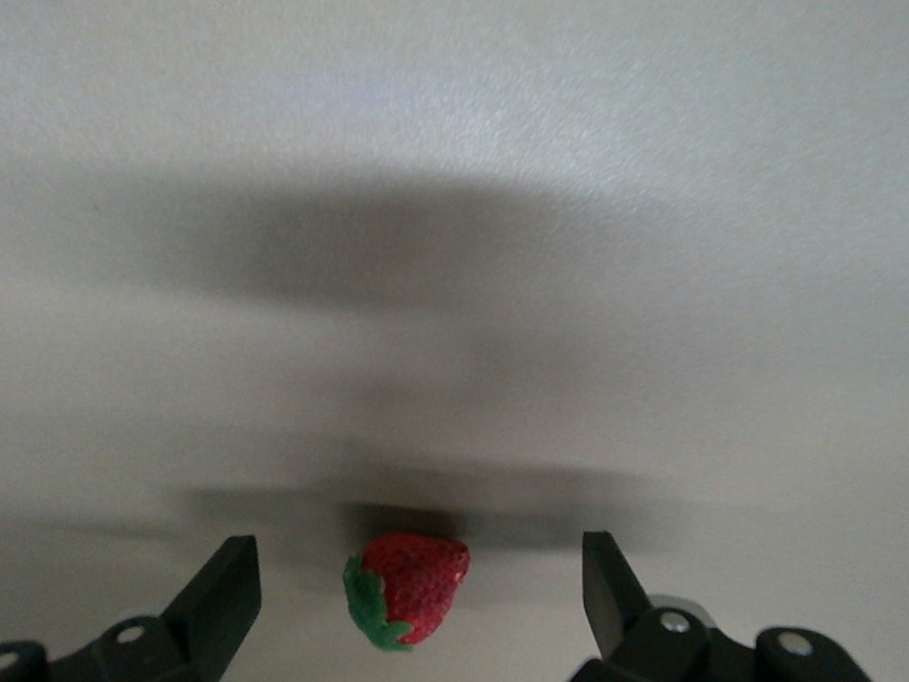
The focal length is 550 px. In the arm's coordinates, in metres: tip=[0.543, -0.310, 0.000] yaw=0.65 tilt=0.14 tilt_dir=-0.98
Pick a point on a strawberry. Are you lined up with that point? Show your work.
Strawberry: pixel (402, 583)
Spot straight below the gripper: (421, 543)
Offset right in the picture: about -0.005 m
Offset up in the picture: about -0.006 m
Picture right, in the arm's axes = (cos(yaw), sin(yaw)) = (cos(0.65), sin(0.65)) = (0.796, 0.605)
Picture up, in the arm's axes = (-sin(yaw), cos(yaw)) = (-0.605, 0.796)
Move = offset right * picture right + offset up * picture up = -0.005 * (0.796, 0.605) + (-0.006) * (-0.605, 0.796) = (0.000, -0.008) m
Target = tip + move = (0.543, -0.310) + (0.000, -0.008) = (0.543, -0.318) m
Length of the move = sqrt(0.000^2 + (-0.008)^2) = 0.008 m
Lined up (within 0.02 m)? 0.008 < 0.02, so yes
